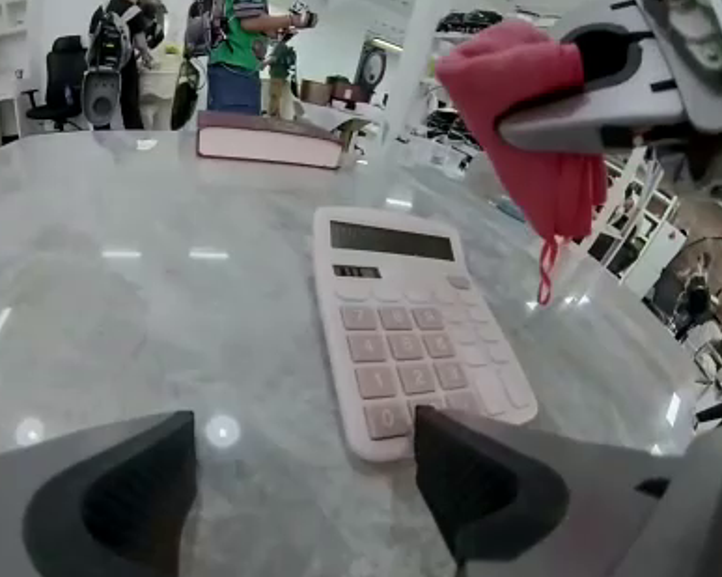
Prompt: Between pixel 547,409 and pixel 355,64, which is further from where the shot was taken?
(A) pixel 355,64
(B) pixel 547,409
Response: A

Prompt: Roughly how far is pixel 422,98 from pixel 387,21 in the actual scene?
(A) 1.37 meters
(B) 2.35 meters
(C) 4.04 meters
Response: C

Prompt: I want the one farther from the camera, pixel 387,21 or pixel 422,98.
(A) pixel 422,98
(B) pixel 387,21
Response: B

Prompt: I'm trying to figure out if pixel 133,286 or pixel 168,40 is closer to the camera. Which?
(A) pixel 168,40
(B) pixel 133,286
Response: B

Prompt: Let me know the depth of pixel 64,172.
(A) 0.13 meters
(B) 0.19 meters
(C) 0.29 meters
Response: B

